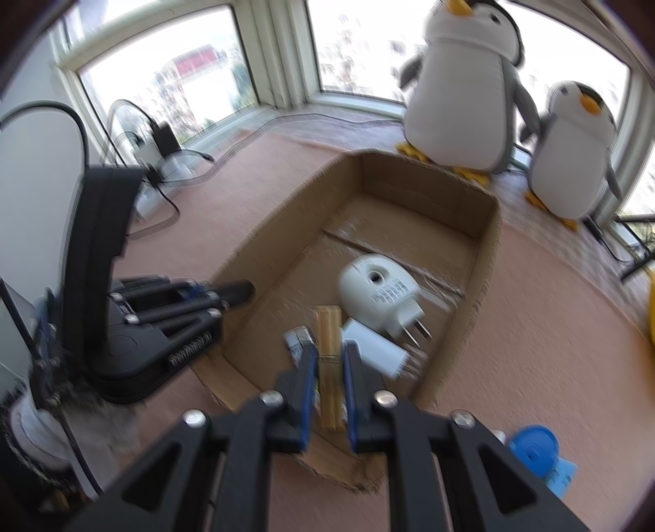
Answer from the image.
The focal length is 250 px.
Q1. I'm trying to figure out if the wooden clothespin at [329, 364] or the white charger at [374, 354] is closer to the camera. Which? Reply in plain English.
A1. Comparing how far the wooden clothespin at [329, 364] and the white charger at [374, 354] are from the camera, the nearer is the wooden clothespin.

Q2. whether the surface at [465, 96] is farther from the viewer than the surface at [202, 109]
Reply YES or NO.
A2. NO

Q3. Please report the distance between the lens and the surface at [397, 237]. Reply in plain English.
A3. The distance from the camera to the surface at [397, 237] is 248 millimeters.

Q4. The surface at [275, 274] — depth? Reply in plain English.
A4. The camera is separated from the surface at [275, 274] by 231 millimeters.

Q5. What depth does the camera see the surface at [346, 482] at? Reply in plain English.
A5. The surface at [346, 482] sits 104 millimeters from the camera.

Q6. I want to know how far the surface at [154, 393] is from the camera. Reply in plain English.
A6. In camera coordinates, the surface at [154, 393] has a depth of 85 millimeters.

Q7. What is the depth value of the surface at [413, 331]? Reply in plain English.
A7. Looking through the camera, the surface at [413, 331] is about 199 millimeters away.

